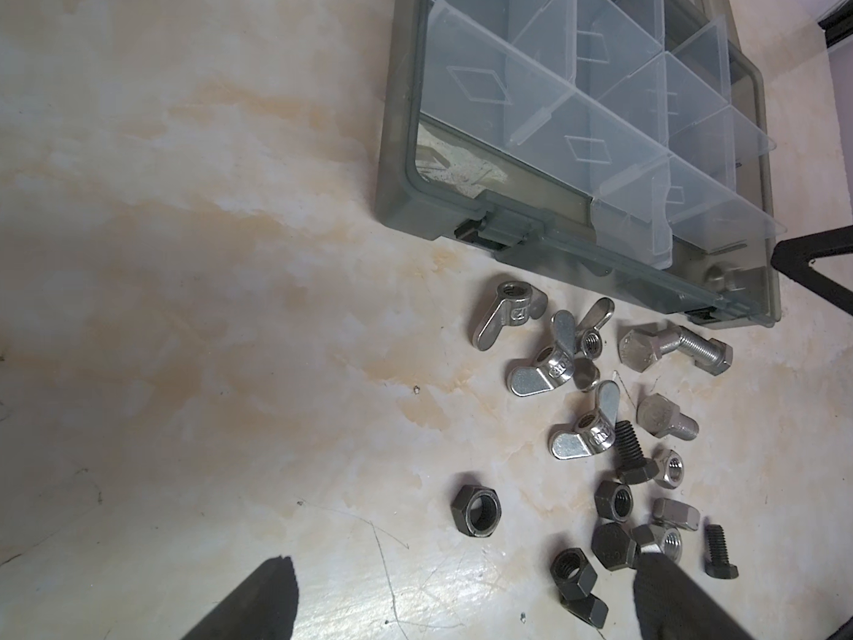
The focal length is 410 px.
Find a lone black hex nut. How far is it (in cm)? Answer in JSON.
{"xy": [475, 512], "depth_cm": 19.8}
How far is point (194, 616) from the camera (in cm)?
13.9
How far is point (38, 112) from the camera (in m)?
0.132
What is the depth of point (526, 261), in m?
0.214
